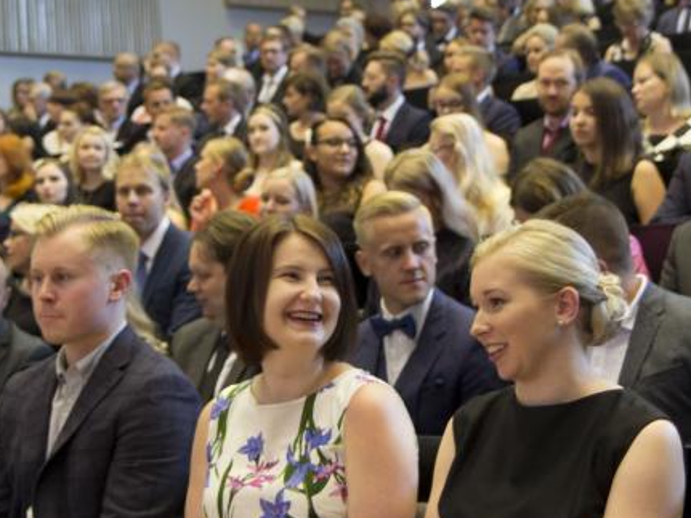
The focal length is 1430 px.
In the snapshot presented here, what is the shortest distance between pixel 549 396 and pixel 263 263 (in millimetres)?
644

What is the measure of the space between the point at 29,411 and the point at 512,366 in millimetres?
1245

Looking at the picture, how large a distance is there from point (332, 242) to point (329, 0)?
14.0m

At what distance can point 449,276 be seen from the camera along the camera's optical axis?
4072 millimetres

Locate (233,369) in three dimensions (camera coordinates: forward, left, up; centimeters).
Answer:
(358, 28, -28)

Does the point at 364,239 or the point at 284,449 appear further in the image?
the point at 364,239

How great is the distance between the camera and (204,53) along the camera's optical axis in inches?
597

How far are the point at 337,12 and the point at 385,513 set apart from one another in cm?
1442

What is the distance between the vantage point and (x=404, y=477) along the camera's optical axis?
8.22 feet

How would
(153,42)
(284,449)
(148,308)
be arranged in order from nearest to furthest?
(284,449)
(148,308)
(153,42)

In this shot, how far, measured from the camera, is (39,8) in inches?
544

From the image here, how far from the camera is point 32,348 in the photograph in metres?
4.10

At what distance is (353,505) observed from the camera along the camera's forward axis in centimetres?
249

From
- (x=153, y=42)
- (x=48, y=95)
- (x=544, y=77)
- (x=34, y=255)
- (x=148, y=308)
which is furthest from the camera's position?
(x=153, y=42)

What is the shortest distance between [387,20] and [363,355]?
8029mm

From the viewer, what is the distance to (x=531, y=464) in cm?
227

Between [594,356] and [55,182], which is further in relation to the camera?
[55,182]

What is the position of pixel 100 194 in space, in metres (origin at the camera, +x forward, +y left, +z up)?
(6.90, 1.18, 0.31)

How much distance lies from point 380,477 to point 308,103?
489 centimetres

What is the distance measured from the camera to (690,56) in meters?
8.25

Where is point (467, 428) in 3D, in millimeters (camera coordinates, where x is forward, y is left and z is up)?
(2401, -203, -284)

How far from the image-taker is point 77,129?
8.84 m

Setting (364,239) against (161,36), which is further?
(161,36)
